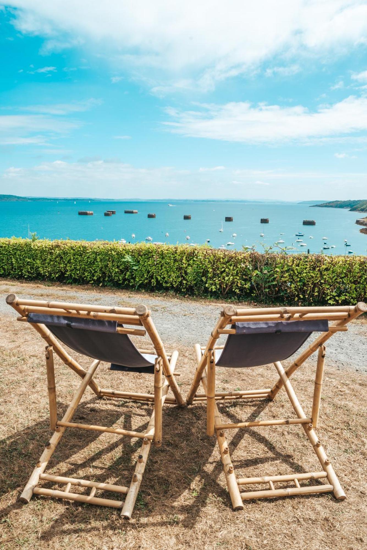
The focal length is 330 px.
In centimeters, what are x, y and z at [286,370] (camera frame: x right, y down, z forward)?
(93, 86, 303)

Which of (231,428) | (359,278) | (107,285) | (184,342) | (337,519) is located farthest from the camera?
(107,285)

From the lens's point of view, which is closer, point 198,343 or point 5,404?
point 5,404

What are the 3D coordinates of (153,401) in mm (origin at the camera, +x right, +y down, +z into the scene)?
(-290, 1236, 3275)

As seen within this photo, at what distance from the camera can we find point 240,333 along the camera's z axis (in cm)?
212

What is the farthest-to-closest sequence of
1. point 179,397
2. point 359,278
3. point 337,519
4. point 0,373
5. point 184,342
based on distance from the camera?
point 359,278 > point 184,342 > point 0,373 > point 179,397 > point 337,519

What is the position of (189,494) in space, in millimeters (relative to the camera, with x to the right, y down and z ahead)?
(44, 1524, 2328)

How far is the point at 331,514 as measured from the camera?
7.08 ft

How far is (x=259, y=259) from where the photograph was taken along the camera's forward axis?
7.52 m

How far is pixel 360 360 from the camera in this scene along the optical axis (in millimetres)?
4652

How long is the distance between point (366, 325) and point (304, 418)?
4371 millimetres

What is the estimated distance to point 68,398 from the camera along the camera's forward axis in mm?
3480

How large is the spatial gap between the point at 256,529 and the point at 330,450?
3.42ft

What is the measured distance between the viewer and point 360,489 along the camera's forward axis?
236 cm

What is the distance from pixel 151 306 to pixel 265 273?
261 centimetres

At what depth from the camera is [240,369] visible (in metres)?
4.29

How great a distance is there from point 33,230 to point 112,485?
217ft

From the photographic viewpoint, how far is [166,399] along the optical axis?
132 inches

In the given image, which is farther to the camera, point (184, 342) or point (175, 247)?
point (175, 247)

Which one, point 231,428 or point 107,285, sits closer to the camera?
point 231,428

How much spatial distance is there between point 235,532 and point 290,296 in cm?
594

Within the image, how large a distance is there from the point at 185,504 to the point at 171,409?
1.16 m

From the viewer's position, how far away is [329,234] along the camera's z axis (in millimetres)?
47781
